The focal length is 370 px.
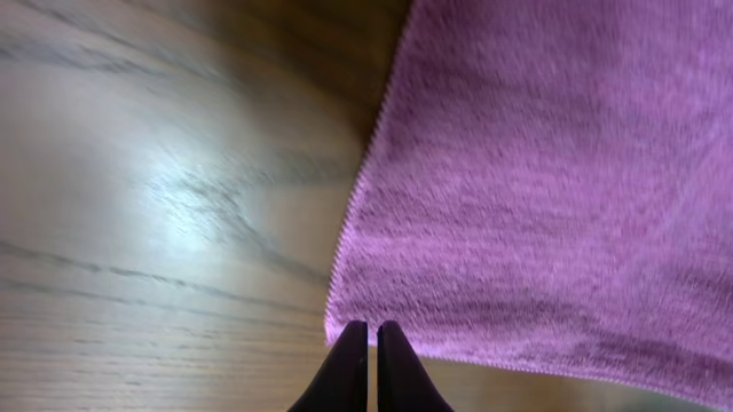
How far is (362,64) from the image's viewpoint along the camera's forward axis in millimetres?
111

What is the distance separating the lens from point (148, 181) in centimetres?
11.4

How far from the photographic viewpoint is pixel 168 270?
133 mm

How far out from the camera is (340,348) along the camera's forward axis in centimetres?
7.6

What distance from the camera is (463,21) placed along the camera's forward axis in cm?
10.8

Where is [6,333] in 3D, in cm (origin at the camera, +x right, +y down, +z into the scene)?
(-12.8, 4.5, 13.0)

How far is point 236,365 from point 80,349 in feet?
0.196

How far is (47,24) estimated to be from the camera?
8.8 centimetres

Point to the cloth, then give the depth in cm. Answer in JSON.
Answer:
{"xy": [538, 182], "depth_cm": 14.1}

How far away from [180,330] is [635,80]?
7.70 inches

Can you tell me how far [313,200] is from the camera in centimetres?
13.2

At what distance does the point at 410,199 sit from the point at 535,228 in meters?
0.057

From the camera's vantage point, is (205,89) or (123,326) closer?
(205,89)

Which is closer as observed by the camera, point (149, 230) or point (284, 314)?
point (149, 230)

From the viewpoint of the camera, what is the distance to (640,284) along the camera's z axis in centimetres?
19.0

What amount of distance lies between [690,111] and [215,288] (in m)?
0.196

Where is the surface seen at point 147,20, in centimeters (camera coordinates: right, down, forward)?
(-5.6, -4.7, 9.2)

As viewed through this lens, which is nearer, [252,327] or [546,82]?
[546,82]
